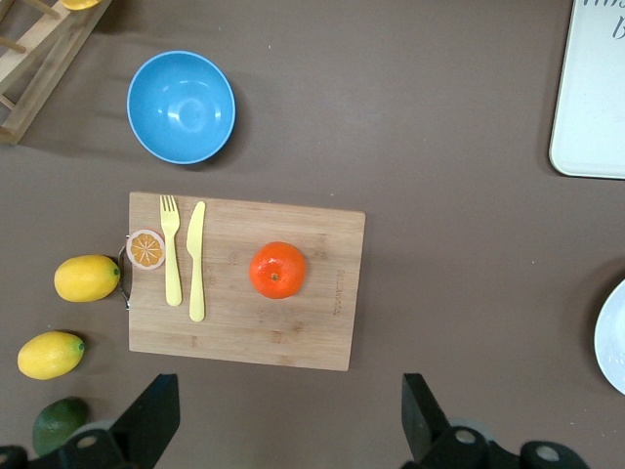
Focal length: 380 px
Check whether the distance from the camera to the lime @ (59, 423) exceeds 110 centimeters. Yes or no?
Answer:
no
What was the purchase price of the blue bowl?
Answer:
The price of the blue bowl cannot be determined from the photo.
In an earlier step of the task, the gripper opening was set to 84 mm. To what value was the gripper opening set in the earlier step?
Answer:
The gripper opening was set to 84 mm.
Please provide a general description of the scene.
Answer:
A wooden cutting board holding a yellow fork, a yellow knife, a citrus slice and a round orange-red item lies on a grey-brown surface. Two yellow lemons and a green fruit are to its left, and a blue bowl is above it. Parts of a wooden rack, a white rectangular tray and a round white dish are visible at the edges, along with the black gripper fingers at the bottom.
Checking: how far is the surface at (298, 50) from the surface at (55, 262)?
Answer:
about 46.0 centimeters
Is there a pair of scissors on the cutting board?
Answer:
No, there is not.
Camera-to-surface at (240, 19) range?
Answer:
about 49.6 centimeters
